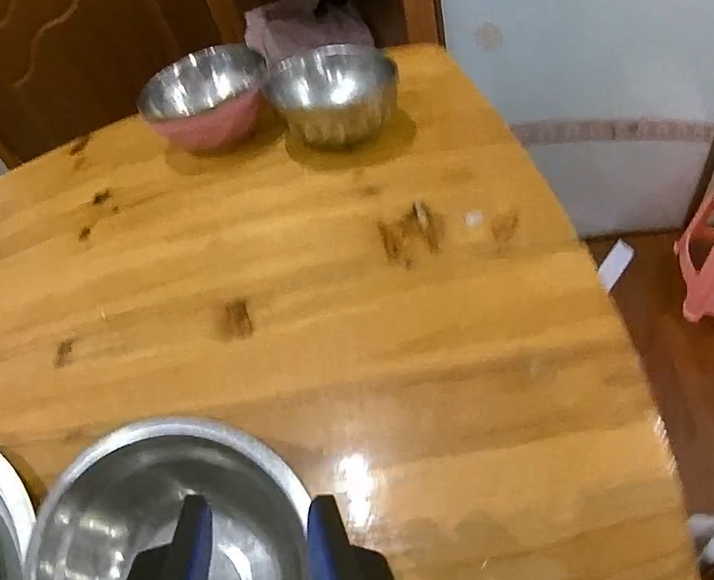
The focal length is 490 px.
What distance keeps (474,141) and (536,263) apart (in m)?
0.135

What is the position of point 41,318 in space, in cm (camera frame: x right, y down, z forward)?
(-25.3, 1.5, 33.3)

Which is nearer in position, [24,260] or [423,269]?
[423,269]

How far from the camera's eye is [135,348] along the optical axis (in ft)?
0.982

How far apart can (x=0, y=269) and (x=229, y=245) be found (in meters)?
0.257

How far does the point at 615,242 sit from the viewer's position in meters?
1.174

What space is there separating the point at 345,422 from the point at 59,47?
1.451 metres

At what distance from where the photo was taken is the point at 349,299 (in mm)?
301

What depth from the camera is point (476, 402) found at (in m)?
0.251

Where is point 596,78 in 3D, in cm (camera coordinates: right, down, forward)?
(48.7, -43.4, 81.5)

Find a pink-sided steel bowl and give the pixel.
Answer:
[205, 96]

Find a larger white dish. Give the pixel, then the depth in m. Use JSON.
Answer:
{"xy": [3, 480], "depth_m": 0.226}

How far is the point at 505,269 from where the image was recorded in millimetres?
302

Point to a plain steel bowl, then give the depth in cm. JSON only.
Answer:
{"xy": [332, 92], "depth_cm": 39.9}

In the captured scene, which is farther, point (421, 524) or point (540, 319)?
point (540, 319)

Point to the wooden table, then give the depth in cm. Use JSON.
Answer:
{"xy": [336, 330], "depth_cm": 28.9}

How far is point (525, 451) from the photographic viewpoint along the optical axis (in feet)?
0.757

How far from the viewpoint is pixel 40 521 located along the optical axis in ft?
0.585

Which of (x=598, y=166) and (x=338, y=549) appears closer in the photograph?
(x=338, y=549)

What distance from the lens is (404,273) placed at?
0.309 metres

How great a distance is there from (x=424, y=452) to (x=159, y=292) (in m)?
0.214
